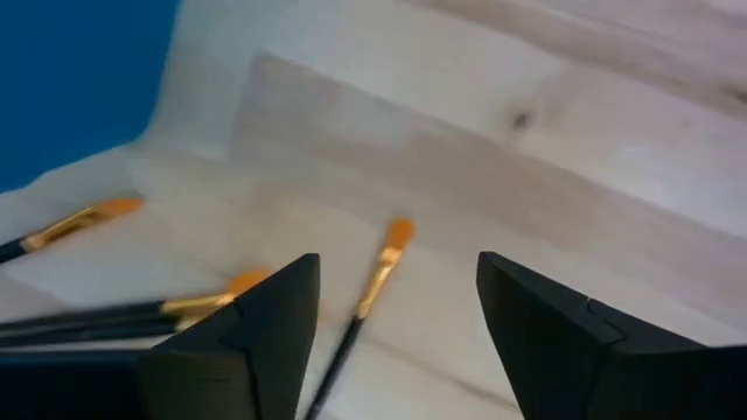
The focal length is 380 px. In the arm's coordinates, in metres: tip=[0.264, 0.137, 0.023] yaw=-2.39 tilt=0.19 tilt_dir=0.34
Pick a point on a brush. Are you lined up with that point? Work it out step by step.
Brush: at (400, 233)
Going straight down, the gripper lands at: (416, 229)
Gap right in the image ≈ -0.006 m
Gap up in the image ≈ -0.002 m
Image right, in the arm's axes = (cos(yaw), sin(yaw)) = (cos(-2.39), sin(-2.39)) = (-0.731, -0.683)
Image up, in the arm's axes = (-sin(yaw), cos(yaw)) = (0.683, -0.731)
Move = gap right · image right + gap up · image up = -0.006 · (-0.731, -0.683) + (-0.002) · (0.683, -0.731) = (0.003, 0.006) m
New position = tip + move = (0.264, 0.137) + (0.003, 0.006) = (0.267, 0.143) m
Distance to move = √(0.003² + 0.006²) = 0.007 m
Lined up (within 0.02 m)? 0.007 < 0.02, so yes
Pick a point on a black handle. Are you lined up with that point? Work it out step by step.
Black handle: at (346, 344)
Going straight down, the gripper lands at: (416, 229)
Gap right in the image ≈ -0.027 m
Gap up in the image ≈ -0.053 m
Image right, in the arm's axes = (cos(yaw), sin(yaw)) = (cos(-2.39), sin(-2.39)) = (-0.731, -0.683)
Image up, in the arm's axes = (-sin(yaw), cos(yaw)) = (0.683, -0.731)
Move = gap right · image right + gap up · image up = -0.027 · (-0.731, -0.683) + (-0.053) · (0.683, -0.731) = (-0.016, 0.057) m
New position = tip + move = (0.264, 0.137) + (-0.016, 0.057) = (0.248, 0.194) m
Distance to move = √((-0.016)² + 0.057²) = 0.059 m
Lined up (within 0.02 m)? 0.059 ≥ 0.02, so no
